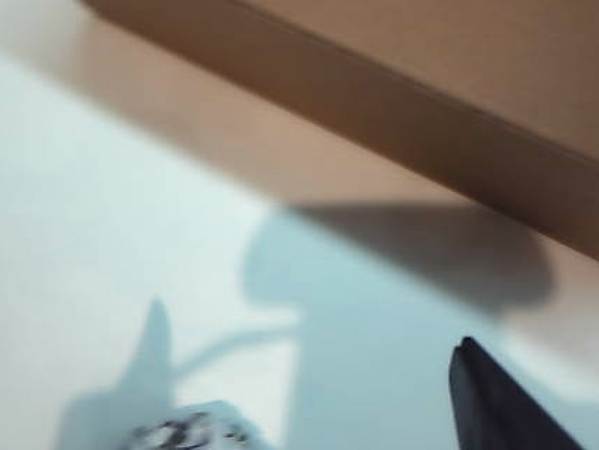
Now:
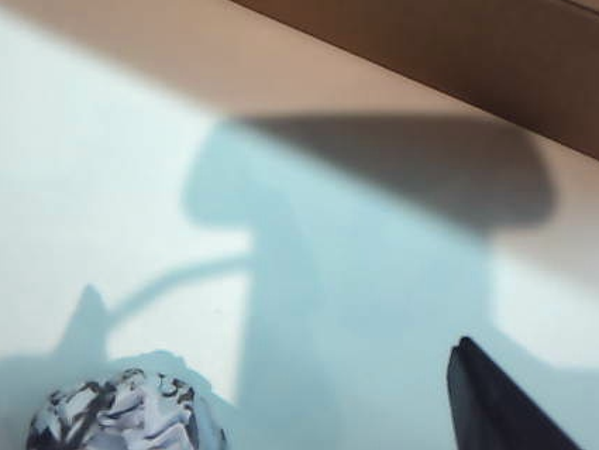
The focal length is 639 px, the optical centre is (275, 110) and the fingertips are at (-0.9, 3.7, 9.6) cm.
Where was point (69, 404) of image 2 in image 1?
[150, 437]
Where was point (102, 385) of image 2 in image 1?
[177, 424]
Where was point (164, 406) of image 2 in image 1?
[225, 444]
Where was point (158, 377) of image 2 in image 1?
[220, 421]
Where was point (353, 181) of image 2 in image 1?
[383, 263]
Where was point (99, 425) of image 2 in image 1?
out of view
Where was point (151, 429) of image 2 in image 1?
out of view
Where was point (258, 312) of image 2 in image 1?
[305, 374]
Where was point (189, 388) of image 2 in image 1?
[245, 431]
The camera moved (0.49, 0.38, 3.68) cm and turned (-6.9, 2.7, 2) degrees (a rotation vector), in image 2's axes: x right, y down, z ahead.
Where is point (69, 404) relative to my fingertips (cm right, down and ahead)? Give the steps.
In image 1: (150, 437)
Lens distortion: small
Corrected for the turn = (150, 437) rotated by (6.9, -2.7, -2) degrees = (136, 352)
Parallax in x = 136 - 69 = 67 px
Pixels from centre = 136 - 275 = -139 px
Depth = (focal length × move right - pixels from centre × move ahead) / parallax = (639 × 0.49 - (-139) × 3.68) / 67 = (313.11 - (-511.52)) / 67 = 824.63 / 67 = 12.3 cm
Right of the camera = (x - centre x) × depth / focal length = (69 - 275) × 12.3 / 639 = -4.0 cm
Down from the camera = (y - centre y) × depth / focal length = (404 - 110) × 12.3 / 639 = 5.7 cm
Offset = (right, down, depth) - fingertips = (-4.0, 5.7, 12.3) - (-0.9, 3.7, 9.6) = (-3.1, 2.0, 2.7) cm
Between the fingers? no
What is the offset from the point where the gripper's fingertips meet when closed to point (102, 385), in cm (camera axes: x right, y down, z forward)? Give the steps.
In image 1: (177, 424)
Lens distortion: small
Corrected for the turn = (177, 424) rotated by (6.9, -2.7, -2) degrees = (161, 339)
Parallax in x = 161 - 102 = 59 px
Pixels from centre = 161 - 275 = -114 px
Depth = (focal length × move right - pixels from centre × move ahead) / parallax = (639 × 0.49 - (-114) × 3.68) / 59 = (313.11 - (-419.52)) / 59 = 732.63 / 59 = 12.4 cm
Right of the camera = (x - centre x) × depth / focal length = (102 - 275) × 12.4 / 639 = -3.4 cm
Down from the camera = (y - centre y) × depth / focal length = (385 - 110) × 12.4 / 639 = 5.3 cm
Offset = (right, down, depth) - fingertips = (-3.4, 5.3, 12.4) - (-0.9, 3.7, 9.6) = (-2.5, 1.6, 2.8) cm
Between the fingers? no
